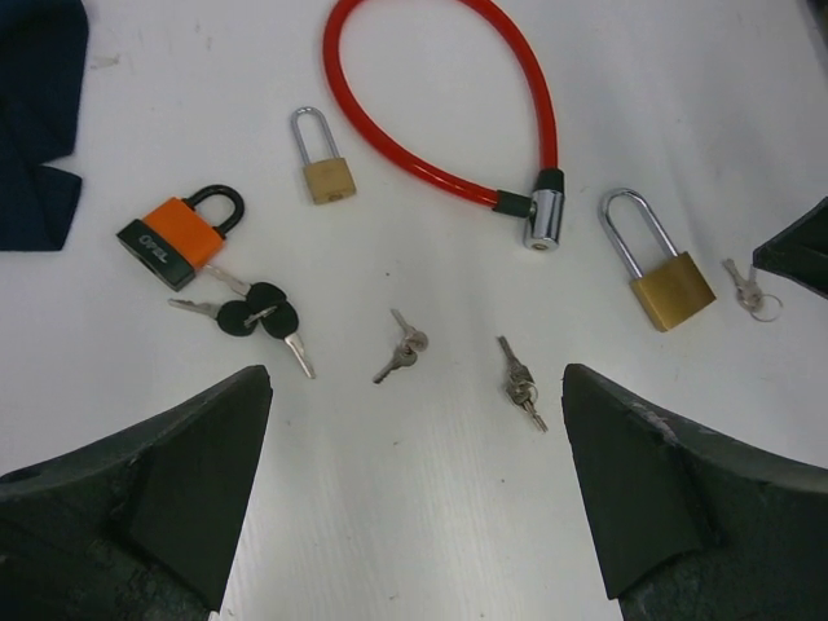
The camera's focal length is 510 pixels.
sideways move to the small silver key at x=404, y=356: left 0.3 inches
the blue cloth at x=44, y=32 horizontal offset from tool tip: left 9.2 inches
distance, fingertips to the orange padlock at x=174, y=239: 8.4 inches
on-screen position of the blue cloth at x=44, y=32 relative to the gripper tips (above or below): above
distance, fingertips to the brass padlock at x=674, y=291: 11.9 inches
